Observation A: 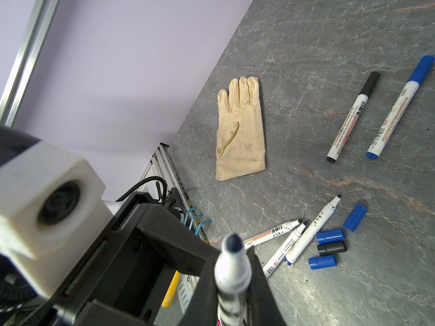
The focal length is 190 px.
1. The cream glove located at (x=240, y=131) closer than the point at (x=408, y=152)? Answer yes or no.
No.
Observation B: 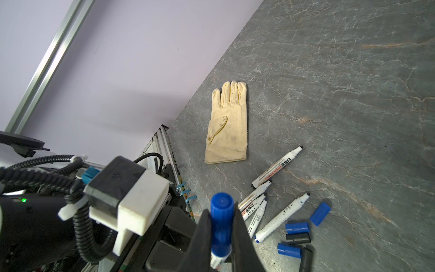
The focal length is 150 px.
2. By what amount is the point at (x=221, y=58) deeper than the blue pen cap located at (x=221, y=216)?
512 mm.
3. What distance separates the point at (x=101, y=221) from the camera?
114 mm.
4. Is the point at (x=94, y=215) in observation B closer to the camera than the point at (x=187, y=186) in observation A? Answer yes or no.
Yes.
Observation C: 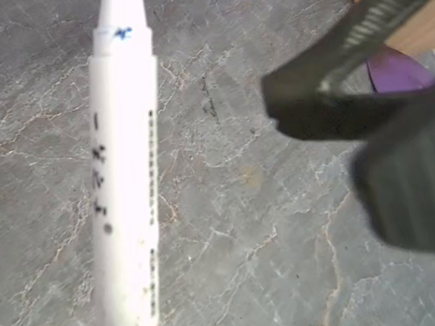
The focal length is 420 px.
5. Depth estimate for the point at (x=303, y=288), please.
305 mm.
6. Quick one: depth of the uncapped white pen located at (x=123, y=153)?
77 mm.
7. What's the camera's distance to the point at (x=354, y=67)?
108 mm.
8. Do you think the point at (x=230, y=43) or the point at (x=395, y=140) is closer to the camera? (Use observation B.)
The point at (x=395, y=140).
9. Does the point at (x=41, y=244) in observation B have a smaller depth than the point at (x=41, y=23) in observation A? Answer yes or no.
Yes.
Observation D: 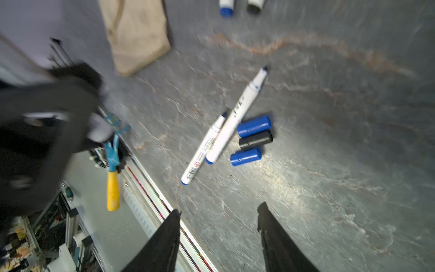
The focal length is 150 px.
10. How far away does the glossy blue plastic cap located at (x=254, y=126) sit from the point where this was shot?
156 mm.
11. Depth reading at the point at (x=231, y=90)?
175 mm.
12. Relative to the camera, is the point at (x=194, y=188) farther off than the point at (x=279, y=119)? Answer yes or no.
Yes.
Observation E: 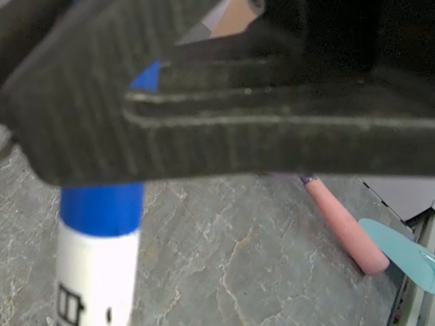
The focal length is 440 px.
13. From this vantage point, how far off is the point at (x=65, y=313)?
69 mm.
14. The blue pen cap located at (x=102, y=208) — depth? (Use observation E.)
65 mm.
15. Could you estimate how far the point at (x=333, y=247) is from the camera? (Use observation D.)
148 mm.
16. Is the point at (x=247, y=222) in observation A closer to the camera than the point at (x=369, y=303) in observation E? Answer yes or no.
Yes.
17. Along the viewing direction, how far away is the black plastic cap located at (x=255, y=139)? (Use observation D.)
158 mm.
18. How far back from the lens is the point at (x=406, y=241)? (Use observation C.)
71 mm.
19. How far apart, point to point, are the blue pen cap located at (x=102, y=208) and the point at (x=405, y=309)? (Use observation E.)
525 mm.
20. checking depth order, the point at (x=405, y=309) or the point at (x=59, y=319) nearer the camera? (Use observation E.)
The point at (x=59, y=319).
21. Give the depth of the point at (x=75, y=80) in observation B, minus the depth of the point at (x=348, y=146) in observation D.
355 mm.
